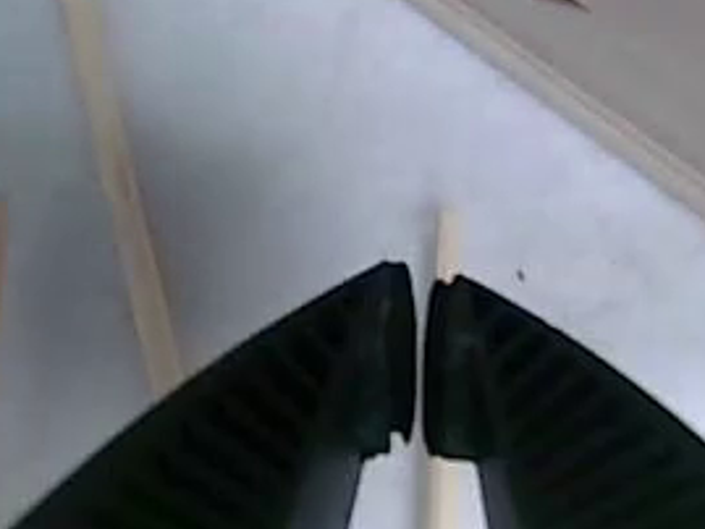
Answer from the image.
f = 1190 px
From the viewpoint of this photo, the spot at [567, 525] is 9.6 cm away.
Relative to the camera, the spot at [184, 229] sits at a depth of 21.4 cm.
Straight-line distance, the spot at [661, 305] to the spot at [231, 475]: 12.0 cm.
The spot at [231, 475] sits 10.3 cm from the camera.
